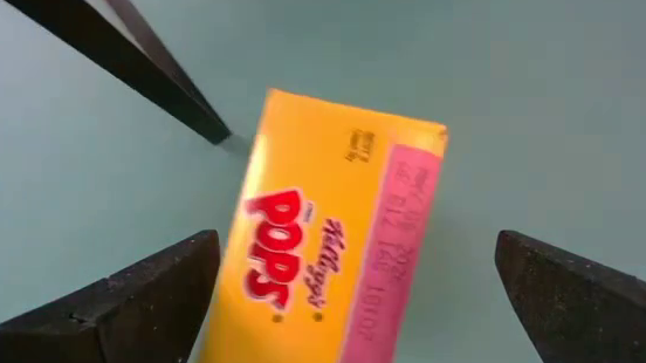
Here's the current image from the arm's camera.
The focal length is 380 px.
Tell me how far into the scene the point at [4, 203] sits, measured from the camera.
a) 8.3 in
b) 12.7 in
a
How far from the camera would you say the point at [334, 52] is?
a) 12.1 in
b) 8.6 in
b
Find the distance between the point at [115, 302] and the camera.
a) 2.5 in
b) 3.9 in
a
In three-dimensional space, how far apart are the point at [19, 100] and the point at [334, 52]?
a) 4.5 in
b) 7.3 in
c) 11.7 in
b
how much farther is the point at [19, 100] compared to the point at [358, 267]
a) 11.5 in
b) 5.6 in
b
